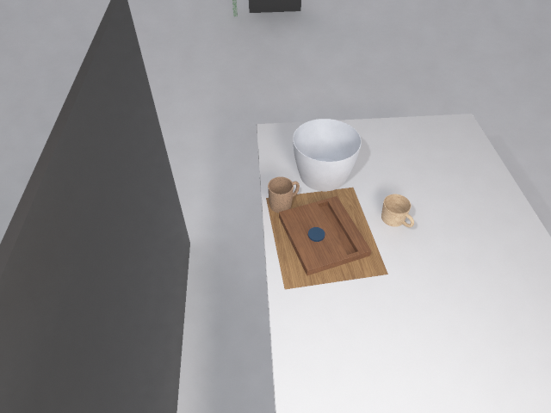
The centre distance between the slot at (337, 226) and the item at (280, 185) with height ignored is 19 cm.
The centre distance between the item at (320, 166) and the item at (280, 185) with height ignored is 19 cm.
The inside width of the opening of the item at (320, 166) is 20 cm.
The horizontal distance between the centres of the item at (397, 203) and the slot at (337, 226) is 18 cm.
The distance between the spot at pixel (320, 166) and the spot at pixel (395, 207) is 26 cm.
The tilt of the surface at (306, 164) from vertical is 7 deg.
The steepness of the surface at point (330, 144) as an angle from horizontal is 78 deg.
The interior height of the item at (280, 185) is 8 cm.
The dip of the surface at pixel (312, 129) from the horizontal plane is 84 deg.
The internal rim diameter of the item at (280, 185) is 7 cm.
